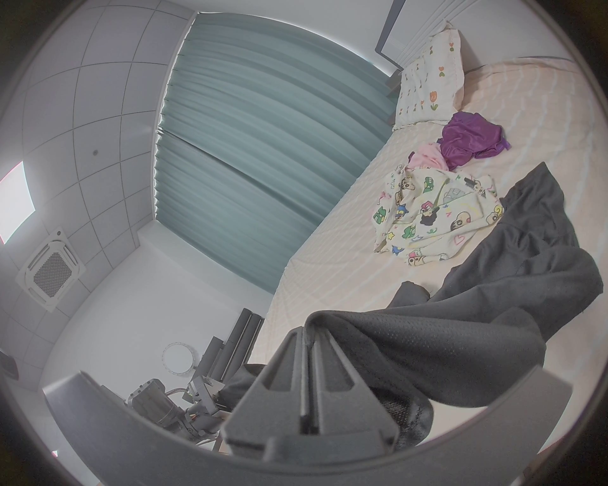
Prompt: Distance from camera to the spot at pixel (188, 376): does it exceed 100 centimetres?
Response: Yep.

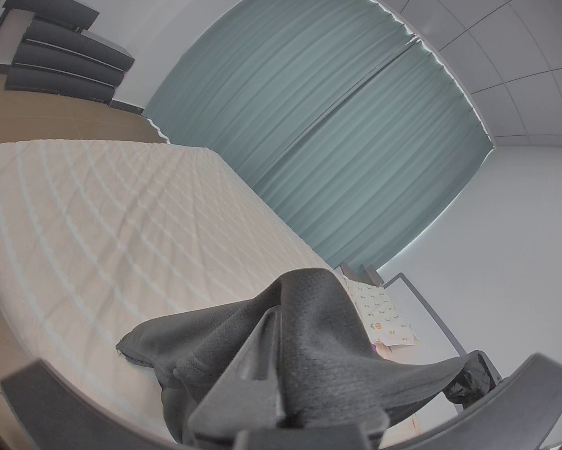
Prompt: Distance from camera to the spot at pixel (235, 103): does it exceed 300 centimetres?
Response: Nope.

